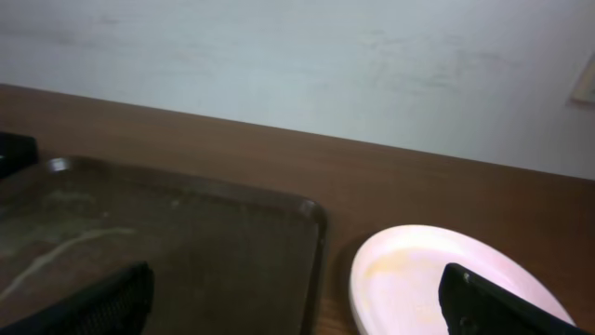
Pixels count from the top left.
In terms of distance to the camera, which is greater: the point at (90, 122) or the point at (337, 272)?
The point at (90, 122).
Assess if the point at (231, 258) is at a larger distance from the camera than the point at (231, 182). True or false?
False.
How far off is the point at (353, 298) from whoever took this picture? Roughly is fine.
10 inches.
